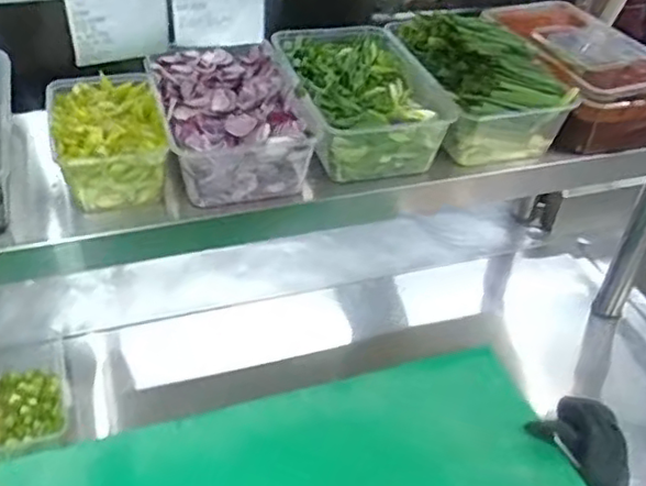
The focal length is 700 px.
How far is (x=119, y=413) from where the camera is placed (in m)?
0.95

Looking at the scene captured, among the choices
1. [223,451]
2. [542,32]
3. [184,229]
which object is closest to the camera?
[184,229]

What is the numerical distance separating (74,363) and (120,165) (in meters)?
0.38

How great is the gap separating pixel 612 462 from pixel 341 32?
2.128 ft

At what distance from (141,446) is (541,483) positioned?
19.26 inches

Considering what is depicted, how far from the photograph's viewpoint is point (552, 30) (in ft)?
3.29

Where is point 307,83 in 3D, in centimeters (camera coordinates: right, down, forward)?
(-1.9, -19.2, 84.0)

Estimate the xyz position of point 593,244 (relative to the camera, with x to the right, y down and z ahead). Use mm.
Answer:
(498, 3, 1299)

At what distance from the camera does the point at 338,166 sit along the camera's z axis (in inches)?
31.03

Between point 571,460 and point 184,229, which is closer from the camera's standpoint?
point 184,229

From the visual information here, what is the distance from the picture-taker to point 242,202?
2.476ft

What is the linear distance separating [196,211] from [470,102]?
0.34 meters

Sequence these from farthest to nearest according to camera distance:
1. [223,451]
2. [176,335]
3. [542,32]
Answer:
[176,335]
[542,32]
[223,451]

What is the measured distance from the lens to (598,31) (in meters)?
1.02

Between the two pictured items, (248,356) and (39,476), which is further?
(248,356)

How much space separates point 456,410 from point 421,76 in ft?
1.43

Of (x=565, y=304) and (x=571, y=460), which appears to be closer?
(x=571, y=460)

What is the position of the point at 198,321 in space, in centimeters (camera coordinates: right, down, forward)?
(-19.8, 12.4, 111.0)

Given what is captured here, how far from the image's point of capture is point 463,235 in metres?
1.26

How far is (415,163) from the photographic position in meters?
0.80

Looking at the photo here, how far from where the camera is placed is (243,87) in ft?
2.74

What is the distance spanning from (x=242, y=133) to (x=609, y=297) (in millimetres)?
672

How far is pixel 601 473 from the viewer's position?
87.3 centimetres
